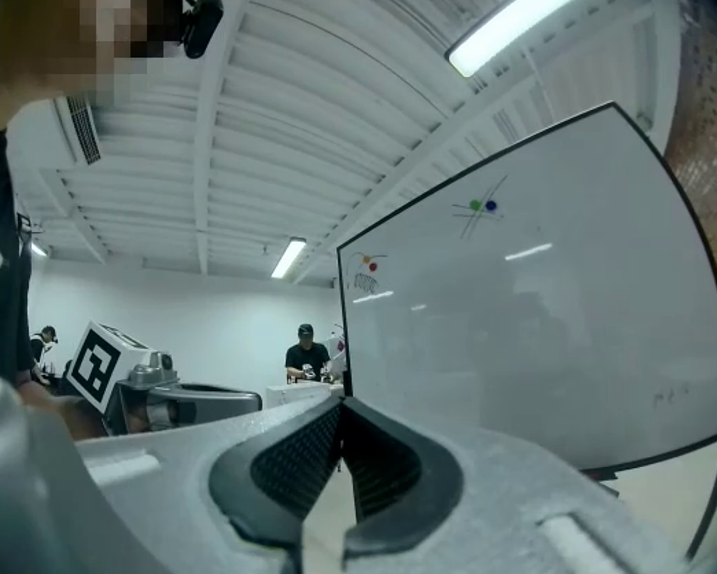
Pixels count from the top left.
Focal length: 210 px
What's the range from the camera to pixel (366, 122)?
Roughly 1.47 m from the viewpoint.
What's the range from the camera to pixel (274, 144)?
Roughly 1.52 m from the viewpoint.
What's the range from the camera to pixel (407, 107)?
Roughly 1.37 m from the viewpoint.
What's the range from the camera to pixel (231, 364)?
Roughly 2.92 m from the viewpoint.
What's the range from the camera to pixel (367, 165)?
Roughly 1.90 m from the viewpoint.
What's the range from the camera to pixel (257, 330)?
Roughly 3.36 m from the viewpoint.
How far back from the lens is pixel (497, 324)?
That's 0.48 m.
